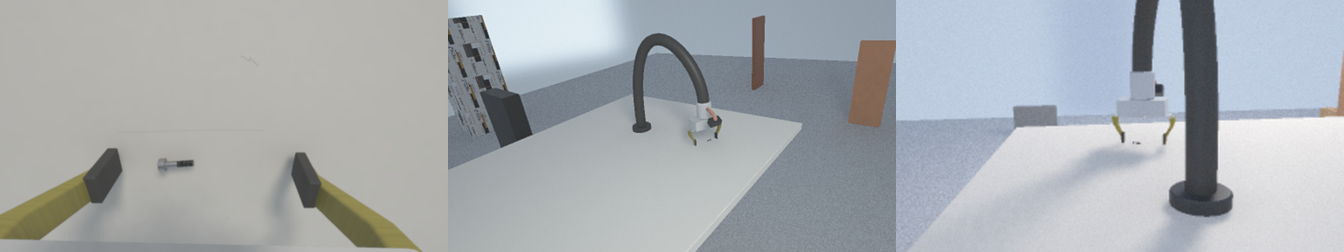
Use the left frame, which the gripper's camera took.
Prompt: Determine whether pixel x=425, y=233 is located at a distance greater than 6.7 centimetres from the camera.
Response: yes

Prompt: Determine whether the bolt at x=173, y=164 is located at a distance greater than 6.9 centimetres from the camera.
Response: yes

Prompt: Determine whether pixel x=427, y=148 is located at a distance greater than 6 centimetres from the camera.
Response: yes

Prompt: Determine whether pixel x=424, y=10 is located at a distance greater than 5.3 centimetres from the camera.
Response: yes

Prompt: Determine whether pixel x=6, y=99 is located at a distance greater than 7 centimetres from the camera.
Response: yes

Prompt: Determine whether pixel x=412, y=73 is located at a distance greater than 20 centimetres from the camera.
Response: no

